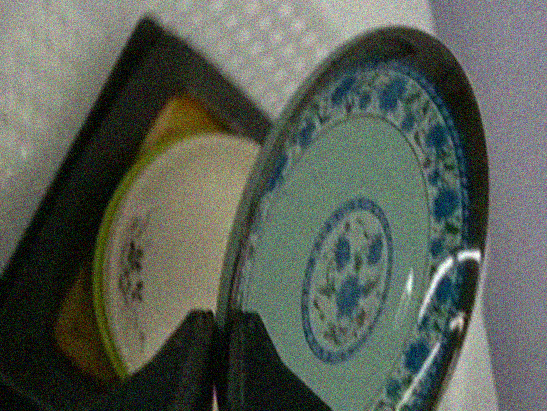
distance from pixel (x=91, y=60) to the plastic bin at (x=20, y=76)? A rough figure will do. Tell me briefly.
Roughly 4 cm.
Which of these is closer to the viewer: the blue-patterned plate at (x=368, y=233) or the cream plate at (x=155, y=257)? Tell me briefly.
The blue-patterned plate is the nearer one.
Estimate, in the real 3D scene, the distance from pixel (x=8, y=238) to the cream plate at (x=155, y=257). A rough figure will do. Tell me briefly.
Approximately 6 cm.
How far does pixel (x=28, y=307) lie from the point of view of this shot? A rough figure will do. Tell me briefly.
Looks like 23 cm.
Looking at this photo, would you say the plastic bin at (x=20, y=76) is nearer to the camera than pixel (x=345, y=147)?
no
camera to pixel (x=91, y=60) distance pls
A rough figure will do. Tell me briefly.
Maybe 30 cm.
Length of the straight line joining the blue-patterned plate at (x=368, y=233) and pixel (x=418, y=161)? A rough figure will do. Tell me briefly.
Straight line: 3 cm.
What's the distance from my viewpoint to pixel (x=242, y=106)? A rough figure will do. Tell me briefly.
Roughly 33 cm.
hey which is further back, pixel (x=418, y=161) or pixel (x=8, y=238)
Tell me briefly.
It's pixel (x=8, y=238).
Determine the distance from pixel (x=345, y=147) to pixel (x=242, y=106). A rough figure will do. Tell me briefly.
Approximately 15 cm.
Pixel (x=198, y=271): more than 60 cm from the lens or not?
no
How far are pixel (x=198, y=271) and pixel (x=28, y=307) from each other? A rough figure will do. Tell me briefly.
Approximately 8 cm.
